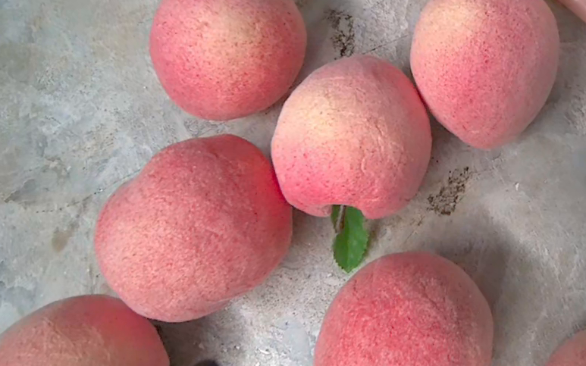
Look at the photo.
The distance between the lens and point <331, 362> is 21.3 cm.
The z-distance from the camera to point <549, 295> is 23.8 cm.
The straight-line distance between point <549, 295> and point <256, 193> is 14.8 cm.
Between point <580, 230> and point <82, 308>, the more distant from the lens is point <82, 308>.
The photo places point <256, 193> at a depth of 25.3 cm.
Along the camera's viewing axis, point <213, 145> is 25.9 cm out.
